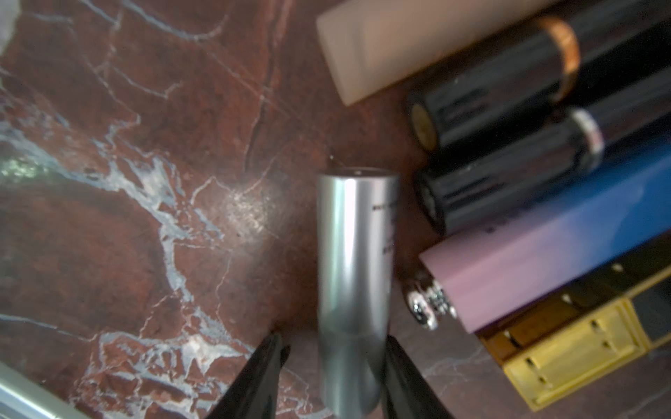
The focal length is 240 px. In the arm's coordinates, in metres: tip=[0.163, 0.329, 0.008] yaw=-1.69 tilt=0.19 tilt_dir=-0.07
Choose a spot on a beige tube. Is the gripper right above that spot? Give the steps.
Beige tube: at (381, 38)
Where the gripper would land: (329, 344)
Error right in the image: about 0.011 m
Error up in the image: about 0.095 m
Image right, in the arm's axes = (cos(yaw), sin(yaw)) = (cos(-1.69), sin(-1.69)) = (-0.119, -0.993)
Image up, in the arm's axes = (-sin(yaw), cos(yaw)) = (0.993, -0.119)
Move = error right * image right + error up * image up = 0.011 * (-0.119, -0.993) + 0.095 * (0.993, -0.119) = (0.093, -0.022) m
Goal = tip + move = (0.163, 0.329) + (0.093, -0.022) = (0.256, 0.307) m
Length of the move = sqrt(0.093^2 + (-0.022)^2) = 0.096 m
Lined up (within 0.02 m)? 0.096 >= 0.02, so no
